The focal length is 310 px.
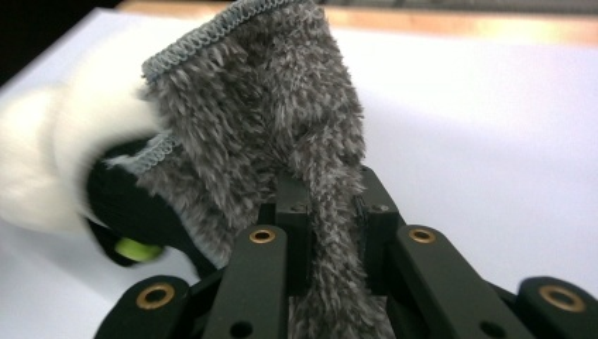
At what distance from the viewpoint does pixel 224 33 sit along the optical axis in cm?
9.2

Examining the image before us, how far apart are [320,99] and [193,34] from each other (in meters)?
0.042

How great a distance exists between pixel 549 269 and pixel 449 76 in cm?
16.8

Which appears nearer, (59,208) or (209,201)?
(209,201)

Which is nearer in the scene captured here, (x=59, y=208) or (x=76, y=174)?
(x=76, y=174)

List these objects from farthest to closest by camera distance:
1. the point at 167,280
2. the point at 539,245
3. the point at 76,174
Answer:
1. the point at 539,245
2. the point at 76,174
3. the point at 167,280

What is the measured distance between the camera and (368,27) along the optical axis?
14.45 inches

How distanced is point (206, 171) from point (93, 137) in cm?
9.0

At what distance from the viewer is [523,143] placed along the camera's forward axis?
0.219 metres

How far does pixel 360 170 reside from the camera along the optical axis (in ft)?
0.310

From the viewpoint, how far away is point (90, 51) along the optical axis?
45.7 cm

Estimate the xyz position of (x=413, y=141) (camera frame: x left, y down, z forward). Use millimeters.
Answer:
(-91, -21, 242)

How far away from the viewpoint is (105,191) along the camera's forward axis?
15.1 cm

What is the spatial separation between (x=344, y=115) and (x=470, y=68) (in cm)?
23.5

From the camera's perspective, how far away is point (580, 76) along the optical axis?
0.774ft

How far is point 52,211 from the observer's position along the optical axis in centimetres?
19.4

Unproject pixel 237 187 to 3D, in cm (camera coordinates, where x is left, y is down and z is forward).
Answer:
(2.0, 0.6, 10.0)

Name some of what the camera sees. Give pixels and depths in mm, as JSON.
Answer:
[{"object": "grey fuzzy cloth", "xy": [275, 120], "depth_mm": 96}]
